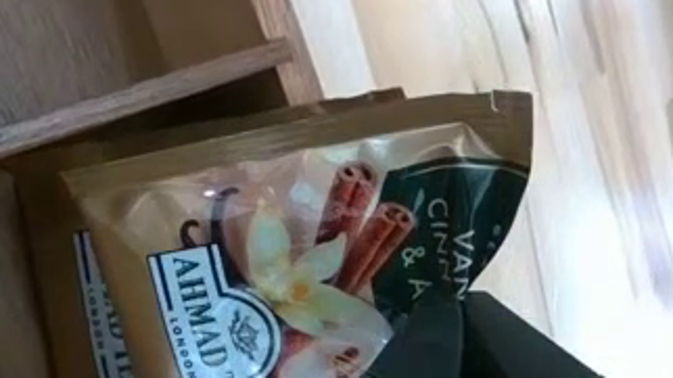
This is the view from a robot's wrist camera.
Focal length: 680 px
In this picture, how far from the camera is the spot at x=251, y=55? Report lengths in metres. 0.118
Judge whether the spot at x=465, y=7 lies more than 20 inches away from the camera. no
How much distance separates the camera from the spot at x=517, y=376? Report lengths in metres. 0.074
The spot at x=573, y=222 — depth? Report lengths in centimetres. 26.1
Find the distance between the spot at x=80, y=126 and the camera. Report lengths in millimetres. 101
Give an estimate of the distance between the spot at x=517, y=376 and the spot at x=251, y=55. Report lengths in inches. 2.8
